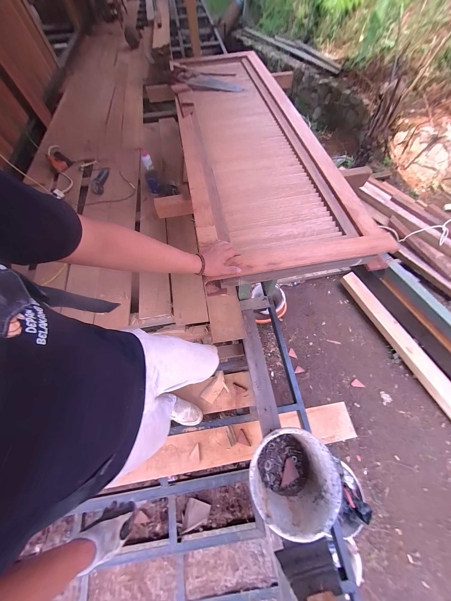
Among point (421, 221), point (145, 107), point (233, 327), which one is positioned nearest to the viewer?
point (233, 327)

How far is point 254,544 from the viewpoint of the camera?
3.622ft

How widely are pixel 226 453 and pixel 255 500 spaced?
22.76 inches

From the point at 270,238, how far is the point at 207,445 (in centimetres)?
119.3

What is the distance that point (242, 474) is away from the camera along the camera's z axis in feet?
3.469

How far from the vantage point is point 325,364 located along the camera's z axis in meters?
1.527

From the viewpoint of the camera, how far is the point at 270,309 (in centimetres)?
111.7

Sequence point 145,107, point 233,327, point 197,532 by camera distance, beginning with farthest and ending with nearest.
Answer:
1. point 145,107
2. point 197,532
3. point 233,327

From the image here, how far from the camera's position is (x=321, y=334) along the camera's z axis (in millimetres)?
1649

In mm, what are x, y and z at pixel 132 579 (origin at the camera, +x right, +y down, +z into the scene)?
(-537, 1606, 1094)

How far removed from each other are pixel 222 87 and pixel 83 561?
190.3cm

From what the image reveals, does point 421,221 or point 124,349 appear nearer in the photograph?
point 124,349

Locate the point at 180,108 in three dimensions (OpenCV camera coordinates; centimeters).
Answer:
(-23.1, -97.8, 96.6)

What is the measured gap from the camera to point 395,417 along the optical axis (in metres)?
1.290

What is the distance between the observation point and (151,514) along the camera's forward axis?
1210 millimetres

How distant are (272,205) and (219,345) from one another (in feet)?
2.484

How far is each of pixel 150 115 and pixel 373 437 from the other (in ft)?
10.961

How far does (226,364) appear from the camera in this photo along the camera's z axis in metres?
1.087

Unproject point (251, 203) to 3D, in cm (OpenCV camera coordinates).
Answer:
(9.8, -36.9, 71.9)

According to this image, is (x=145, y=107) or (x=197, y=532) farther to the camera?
(x=145, y=107)

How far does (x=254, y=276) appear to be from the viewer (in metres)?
0.570

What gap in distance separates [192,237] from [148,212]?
37.6cm

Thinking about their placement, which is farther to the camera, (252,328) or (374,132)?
(374,132)
